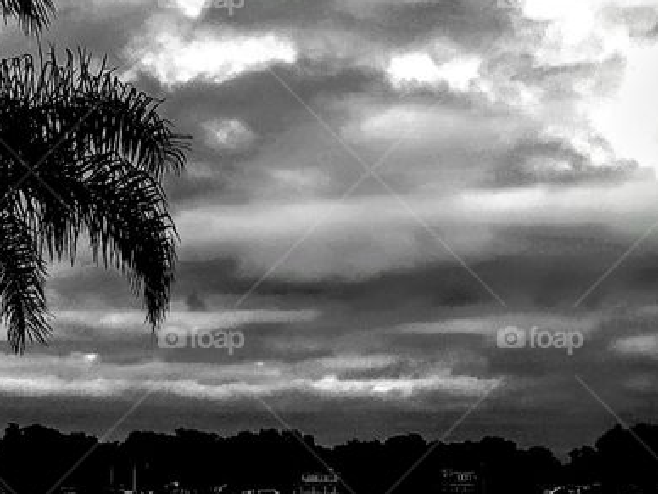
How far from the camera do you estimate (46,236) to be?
44.8 ft

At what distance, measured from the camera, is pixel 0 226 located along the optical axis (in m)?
13.9

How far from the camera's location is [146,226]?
13.9 meters

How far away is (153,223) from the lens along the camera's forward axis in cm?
1393

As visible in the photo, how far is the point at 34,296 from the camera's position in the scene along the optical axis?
553 inches

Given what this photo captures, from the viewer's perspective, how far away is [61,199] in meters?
13.6

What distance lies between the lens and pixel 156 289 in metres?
14.0

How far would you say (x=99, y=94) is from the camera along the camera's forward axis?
14148 mm

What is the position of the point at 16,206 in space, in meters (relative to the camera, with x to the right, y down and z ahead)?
(-3.25, -0.41, 13.62)

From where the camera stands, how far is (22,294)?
45.9 ft
